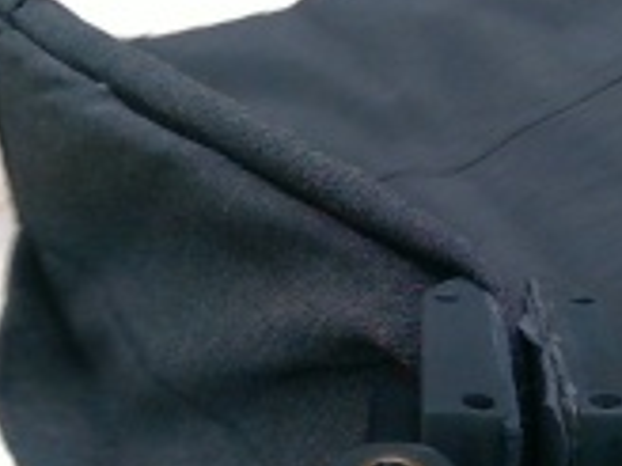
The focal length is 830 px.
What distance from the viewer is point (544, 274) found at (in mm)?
235

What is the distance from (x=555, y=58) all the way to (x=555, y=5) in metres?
0.031

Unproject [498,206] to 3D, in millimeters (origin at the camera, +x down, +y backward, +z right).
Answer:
(-8, -256, 59)

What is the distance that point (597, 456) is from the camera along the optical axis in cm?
7.6

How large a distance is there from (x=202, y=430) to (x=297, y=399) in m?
0.028

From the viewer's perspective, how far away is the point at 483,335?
9.5 cm

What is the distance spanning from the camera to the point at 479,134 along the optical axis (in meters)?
0.278

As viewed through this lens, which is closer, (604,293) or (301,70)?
(604,293)

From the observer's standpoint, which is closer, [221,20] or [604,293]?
[604,293]

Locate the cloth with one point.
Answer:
(263, 214)

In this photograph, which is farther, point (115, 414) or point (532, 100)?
point (532, 100)

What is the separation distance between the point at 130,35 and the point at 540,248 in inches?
7.47

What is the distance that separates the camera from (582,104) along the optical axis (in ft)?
0.913

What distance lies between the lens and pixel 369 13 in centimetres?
33.0

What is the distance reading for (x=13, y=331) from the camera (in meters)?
0.250

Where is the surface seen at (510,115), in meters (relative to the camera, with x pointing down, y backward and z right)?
(-0.040, -0.281, 0.069)

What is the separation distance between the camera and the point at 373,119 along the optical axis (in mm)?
291

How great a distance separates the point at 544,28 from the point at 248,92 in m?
0.113
